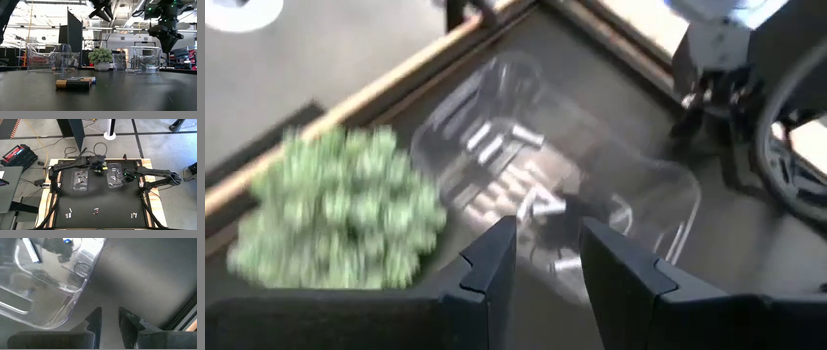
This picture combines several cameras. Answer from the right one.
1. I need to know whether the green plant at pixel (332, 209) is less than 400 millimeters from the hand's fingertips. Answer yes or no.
yes
